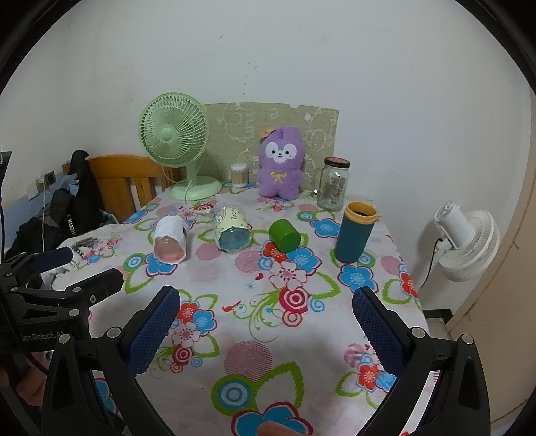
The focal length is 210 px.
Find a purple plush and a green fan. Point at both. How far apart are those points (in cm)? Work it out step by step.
Purple plush: pixel (281, 152), depth ≈ 56.5 cm
Green fan: pixel (174, 124), depth ≈ 43.8 cm
Gap across the image ≈ 28.2 cm
Depth gap = 56.5 - 43.8 = 12.7 cm
Straight-line distance = √(gap across the image² + depth gap²) = √(28.2² + 12.7²) = 30.9 cm
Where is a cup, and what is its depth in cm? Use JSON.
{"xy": [360, 217], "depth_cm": 32.0}
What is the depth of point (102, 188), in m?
0.80
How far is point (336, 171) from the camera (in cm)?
50.2
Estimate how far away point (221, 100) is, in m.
0.58
